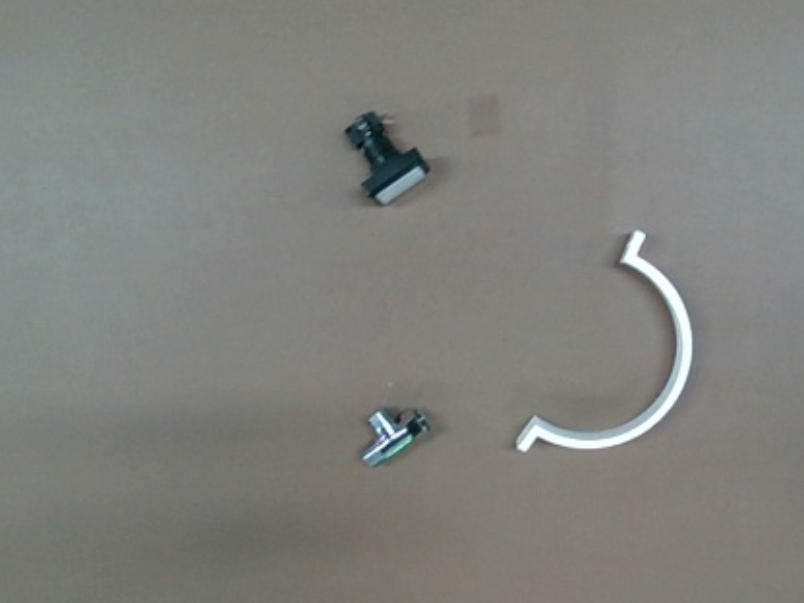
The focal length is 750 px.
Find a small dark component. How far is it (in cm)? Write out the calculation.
Pixel: (397, 172)
Endpoints: (355, 121), (405, 190)
Size in the image = sqrt((405 - 355)**2 + (190 - 121)**2) = 85 px
Physical size ~ 6.3 cm
Distance = focal length * physical size / size in the image = 750 * 6.3 / 85 = 55.6 cm
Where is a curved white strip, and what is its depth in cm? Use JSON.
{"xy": [540, 428], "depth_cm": 60.3}
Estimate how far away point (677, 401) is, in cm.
61.3
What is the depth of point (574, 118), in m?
0.58
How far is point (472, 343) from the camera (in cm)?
60.7
